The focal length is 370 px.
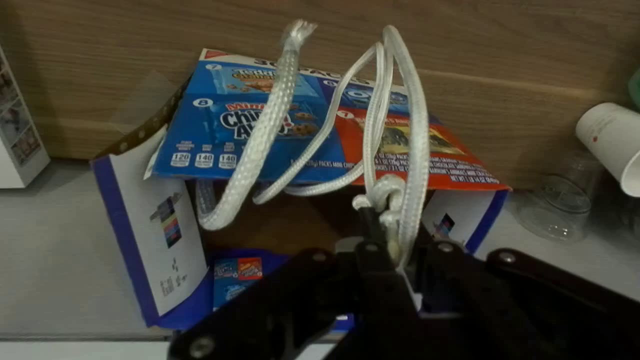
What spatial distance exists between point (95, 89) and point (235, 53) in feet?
0.536

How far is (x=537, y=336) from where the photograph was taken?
0.077 m

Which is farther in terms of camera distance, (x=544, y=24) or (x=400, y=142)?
(x=544, y=24)

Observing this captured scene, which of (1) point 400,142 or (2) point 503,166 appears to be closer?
(1) point 400,142

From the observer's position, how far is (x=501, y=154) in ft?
1.723

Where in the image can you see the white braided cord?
[270, 122]

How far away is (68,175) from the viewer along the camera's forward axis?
0.459 metres

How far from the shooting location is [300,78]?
0.374 metres

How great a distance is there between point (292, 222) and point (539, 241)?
0.356 meters

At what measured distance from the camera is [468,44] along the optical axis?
42.9 cm

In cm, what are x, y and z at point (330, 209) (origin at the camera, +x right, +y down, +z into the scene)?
(1.1, 3.5, 48.2)

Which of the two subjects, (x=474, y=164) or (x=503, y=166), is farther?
(x=503, y=166)

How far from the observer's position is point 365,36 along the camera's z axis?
410mm

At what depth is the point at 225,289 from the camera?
1.108 feet

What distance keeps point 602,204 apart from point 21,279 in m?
0.758

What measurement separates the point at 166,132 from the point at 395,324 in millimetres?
221

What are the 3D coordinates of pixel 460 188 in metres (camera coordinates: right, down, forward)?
(0.095, 0.004, 0.252)

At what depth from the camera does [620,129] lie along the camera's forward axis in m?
0.448
